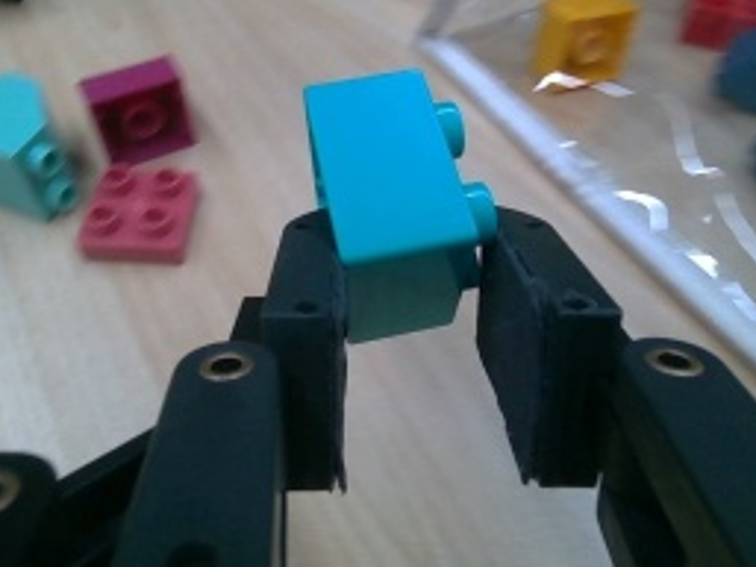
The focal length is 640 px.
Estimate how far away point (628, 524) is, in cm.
6.8
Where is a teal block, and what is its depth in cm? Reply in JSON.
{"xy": [1, 139], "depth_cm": 19.0}
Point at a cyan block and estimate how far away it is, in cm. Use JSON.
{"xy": [410, 218], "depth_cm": 9.1}
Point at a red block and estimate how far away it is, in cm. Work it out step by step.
Position in the image: (139, 218)
Edges: (89, 209), (192, 220)
Size in pixels = sqrt((192 - 89)**2 + (220 - 209)**2) = 104 px
Actual size ~ 3.2 cm
Distance from the camera = focal length * actual size / size in pixels = 640 * 3.2 / 104 = 19.7 cm
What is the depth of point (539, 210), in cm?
22.1
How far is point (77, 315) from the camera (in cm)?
18.8
